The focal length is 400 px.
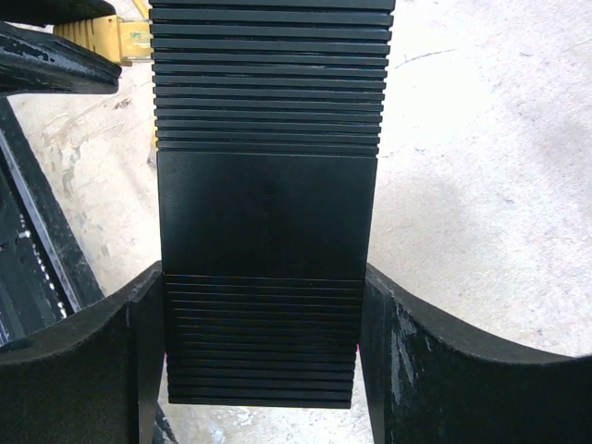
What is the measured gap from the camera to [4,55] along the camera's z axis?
0.089 metres

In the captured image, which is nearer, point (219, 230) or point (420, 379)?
point (420, 379)

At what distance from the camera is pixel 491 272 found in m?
0.229

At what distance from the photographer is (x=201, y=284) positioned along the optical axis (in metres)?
0.129

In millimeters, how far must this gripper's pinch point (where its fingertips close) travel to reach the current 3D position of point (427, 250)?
128

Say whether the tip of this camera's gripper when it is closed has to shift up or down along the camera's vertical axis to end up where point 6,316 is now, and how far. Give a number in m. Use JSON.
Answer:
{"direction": "down", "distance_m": 0.049}

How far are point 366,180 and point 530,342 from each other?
160mm

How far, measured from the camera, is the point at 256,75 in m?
0.115

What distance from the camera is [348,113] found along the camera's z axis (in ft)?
0.390

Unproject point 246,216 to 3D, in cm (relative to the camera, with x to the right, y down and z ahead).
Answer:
(-1.6, -0.2, 12.4)

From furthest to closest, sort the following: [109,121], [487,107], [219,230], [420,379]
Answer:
[109,121] → [487,107] → [219,230] → [420,379]

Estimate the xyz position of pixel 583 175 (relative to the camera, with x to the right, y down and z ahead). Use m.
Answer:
(0.152, -0.025, 0.223)

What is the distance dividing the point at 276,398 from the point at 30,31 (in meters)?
0.132

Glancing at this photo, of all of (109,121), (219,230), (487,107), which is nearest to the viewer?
(219,230)

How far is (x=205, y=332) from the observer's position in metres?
0.132

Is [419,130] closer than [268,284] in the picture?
No

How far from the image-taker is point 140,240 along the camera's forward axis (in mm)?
289

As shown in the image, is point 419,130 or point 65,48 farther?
point 419,130

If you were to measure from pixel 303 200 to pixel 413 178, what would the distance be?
5.52 inches

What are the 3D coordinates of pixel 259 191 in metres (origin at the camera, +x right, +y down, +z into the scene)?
(-0.011, -0.009, 0.123)

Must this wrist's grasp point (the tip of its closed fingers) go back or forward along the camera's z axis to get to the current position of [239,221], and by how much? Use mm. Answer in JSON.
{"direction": "back", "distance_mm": 23}

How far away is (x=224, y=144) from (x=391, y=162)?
0.504 ft

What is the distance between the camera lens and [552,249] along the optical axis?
0.731 feet

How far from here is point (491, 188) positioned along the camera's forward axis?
0.767ft

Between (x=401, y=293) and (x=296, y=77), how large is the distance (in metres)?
0.072

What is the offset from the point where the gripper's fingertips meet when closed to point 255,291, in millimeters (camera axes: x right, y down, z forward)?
(-1, -5, -17)

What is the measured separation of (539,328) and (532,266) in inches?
1.29
